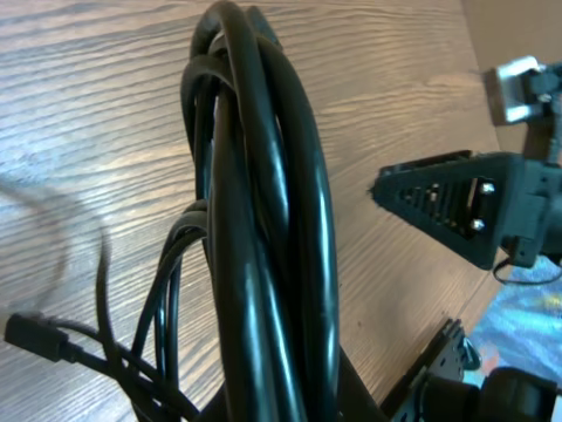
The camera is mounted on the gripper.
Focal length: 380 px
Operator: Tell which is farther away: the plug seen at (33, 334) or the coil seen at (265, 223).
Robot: The plug
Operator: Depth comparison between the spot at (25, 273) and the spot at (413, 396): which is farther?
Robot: The spot at (413, 396)
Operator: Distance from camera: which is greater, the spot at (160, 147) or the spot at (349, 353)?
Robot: The spot at (349, 353)
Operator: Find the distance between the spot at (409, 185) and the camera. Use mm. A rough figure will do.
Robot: 227 mm
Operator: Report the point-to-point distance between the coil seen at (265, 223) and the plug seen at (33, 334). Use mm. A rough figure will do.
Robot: 250 mm
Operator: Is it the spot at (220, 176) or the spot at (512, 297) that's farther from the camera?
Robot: The spot at (512, 297)
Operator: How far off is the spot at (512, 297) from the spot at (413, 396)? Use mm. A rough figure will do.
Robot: 637 mm
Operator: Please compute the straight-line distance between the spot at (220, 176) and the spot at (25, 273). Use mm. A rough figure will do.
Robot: 251 mm
